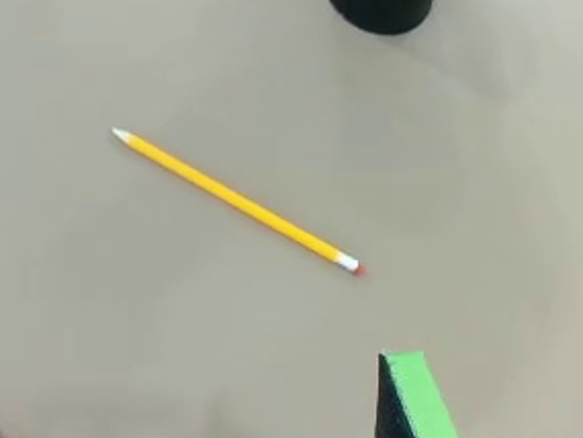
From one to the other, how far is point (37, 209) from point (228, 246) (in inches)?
4.87

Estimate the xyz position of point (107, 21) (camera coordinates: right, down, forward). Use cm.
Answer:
(-12.7, -13.9, 49.7)

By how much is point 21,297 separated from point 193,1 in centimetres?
24.0

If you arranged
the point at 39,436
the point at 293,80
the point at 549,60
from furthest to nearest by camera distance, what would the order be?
the point at 549,60 > the point at 293,80 > the point at 39,436

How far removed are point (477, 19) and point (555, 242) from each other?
177 mm

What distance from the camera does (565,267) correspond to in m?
0.50

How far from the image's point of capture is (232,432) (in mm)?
434

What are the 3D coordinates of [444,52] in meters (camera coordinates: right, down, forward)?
(0.115, -0.120, 0.531)

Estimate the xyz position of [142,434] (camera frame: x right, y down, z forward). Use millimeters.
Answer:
(-86, 130, 426)

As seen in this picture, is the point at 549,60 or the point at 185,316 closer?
the point at 185,316

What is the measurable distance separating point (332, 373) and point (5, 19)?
0.33 meters

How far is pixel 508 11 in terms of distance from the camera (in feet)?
1.81

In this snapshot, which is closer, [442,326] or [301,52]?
[442,326]

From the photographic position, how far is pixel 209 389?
43.9 cm

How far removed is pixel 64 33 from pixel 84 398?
9.80 inches

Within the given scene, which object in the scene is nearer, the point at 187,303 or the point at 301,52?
the point at 187,303

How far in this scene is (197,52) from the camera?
1.641 feet

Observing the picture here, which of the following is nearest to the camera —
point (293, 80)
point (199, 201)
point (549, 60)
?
point (199, 201)

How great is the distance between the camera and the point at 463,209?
1.633 feet

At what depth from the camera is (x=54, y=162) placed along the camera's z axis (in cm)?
46.3

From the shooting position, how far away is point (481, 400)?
0.46 metres

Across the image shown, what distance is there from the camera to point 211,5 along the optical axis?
20.19 inches

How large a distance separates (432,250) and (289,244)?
0.314 feet
